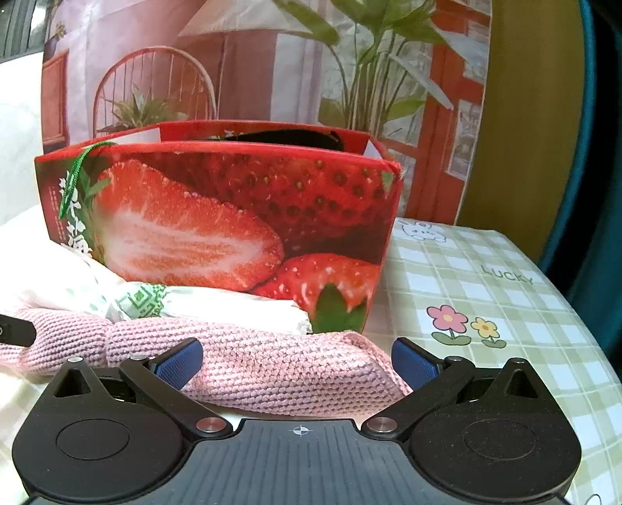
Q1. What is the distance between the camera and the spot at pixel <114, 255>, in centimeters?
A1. 20.4 centimeters

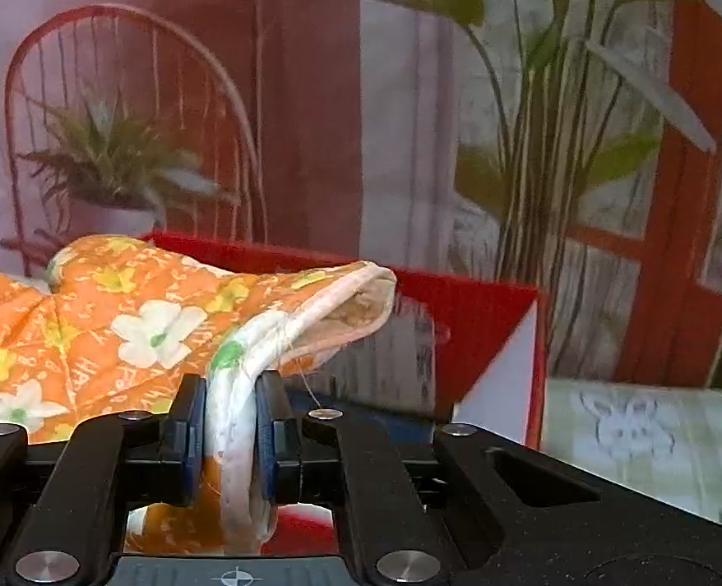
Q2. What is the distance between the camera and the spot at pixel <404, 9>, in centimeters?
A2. 51.6 centimeters

